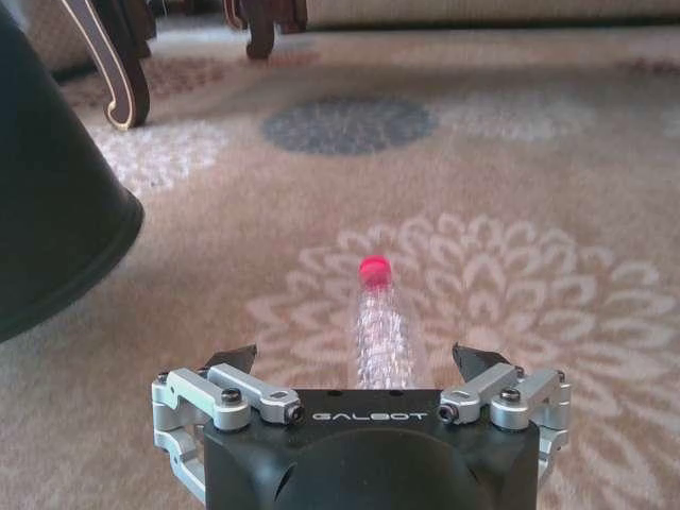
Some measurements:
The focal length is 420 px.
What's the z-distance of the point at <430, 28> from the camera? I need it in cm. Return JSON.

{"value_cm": 176.8}

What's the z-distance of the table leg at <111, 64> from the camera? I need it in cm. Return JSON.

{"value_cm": 85.8}

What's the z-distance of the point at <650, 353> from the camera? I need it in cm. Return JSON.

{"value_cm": 37.4}

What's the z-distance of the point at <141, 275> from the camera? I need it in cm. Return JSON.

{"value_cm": 51.4}

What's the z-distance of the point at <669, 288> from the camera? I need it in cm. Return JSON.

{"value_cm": 43.8}

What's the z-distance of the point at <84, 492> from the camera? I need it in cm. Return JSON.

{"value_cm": 30.4}

